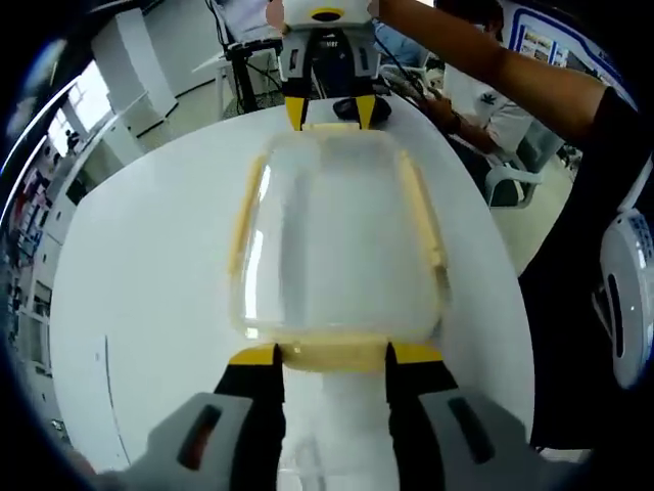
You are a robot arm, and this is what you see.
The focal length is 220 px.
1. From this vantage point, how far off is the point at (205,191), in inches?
Approx. 10.4 in
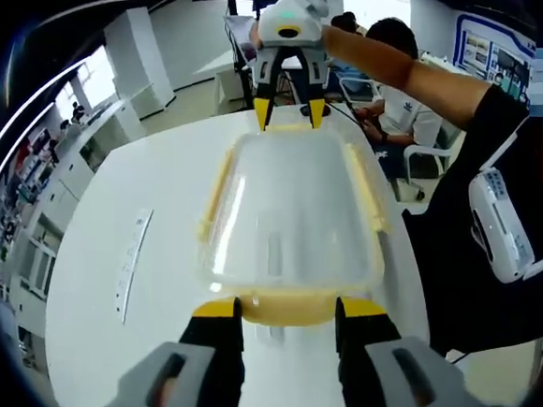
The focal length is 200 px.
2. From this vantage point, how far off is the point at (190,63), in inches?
Approx. 135.6 in
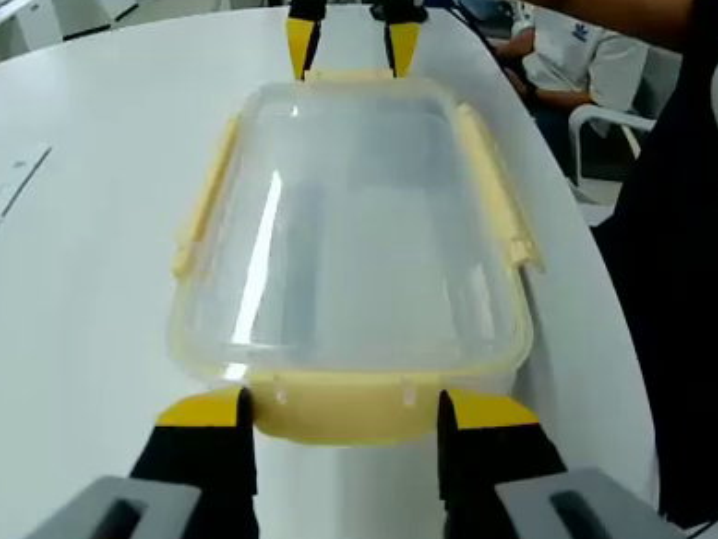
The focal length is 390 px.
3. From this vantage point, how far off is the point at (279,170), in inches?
Approx. 10.5 in
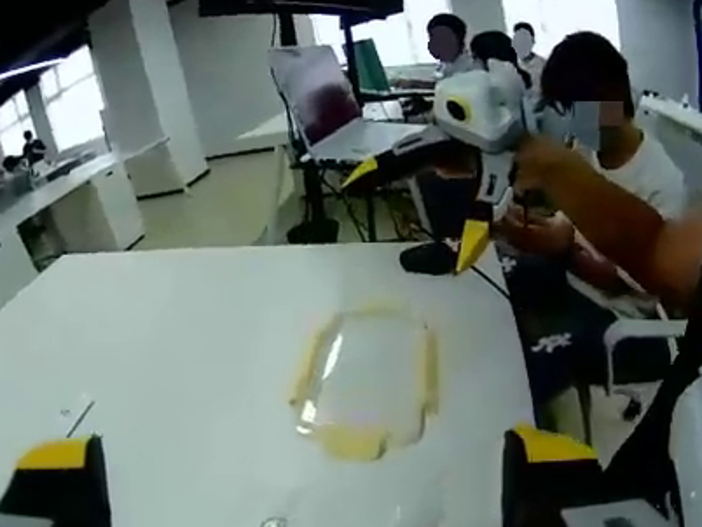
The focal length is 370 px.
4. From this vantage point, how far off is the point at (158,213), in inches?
Approx. 132.0 in
